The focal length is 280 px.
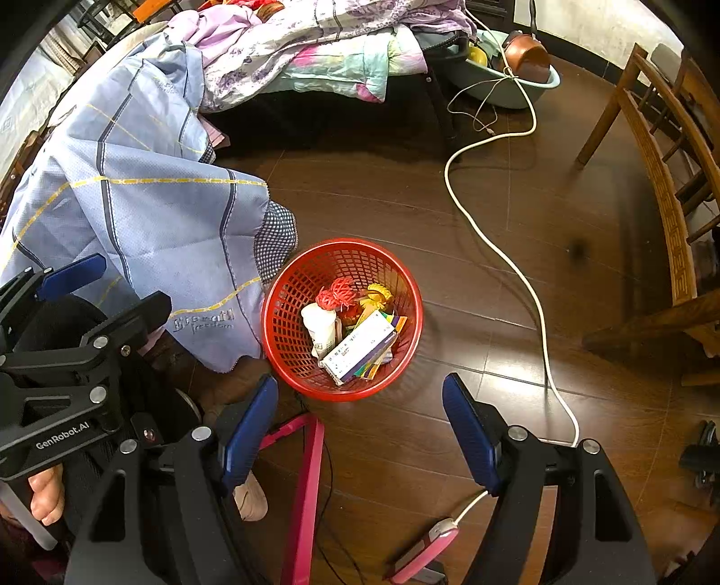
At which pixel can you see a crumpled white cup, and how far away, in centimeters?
[321,326], 39.9 centimeters

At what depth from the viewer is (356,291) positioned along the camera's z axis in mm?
429

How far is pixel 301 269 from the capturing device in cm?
38.4

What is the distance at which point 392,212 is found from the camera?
0.563m

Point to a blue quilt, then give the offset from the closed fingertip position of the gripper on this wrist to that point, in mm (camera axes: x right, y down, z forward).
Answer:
[149, 207], offset (-209, -134, 70)

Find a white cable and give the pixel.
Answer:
(503,256)

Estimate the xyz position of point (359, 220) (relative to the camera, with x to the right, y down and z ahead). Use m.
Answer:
(-0.005, -0.185, 0.572)

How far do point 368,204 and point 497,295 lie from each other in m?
0.329

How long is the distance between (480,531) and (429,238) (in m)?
0.629

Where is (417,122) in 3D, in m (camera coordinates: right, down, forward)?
(0.148, -0.493, 0.610)

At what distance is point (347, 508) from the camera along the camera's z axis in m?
0.452

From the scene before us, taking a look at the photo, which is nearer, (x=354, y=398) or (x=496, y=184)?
(x=354, y=398)

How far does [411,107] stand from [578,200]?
51.2 cm

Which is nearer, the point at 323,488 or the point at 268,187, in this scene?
the point at 323,488

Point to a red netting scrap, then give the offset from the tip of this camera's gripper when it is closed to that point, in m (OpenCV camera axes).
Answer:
(338, 293), offset (-0.037, -0.057, 0.287)

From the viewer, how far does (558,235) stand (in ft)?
1.585

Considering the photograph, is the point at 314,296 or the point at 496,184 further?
the point at 496,184

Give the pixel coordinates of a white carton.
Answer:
[360, 346]

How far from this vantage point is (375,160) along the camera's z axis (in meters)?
0.601

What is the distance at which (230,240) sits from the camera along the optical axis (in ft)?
1.082

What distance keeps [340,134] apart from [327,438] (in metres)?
0.733

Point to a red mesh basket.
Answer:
(288, 333)

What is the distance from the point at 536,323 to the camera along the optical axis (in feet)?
1.506
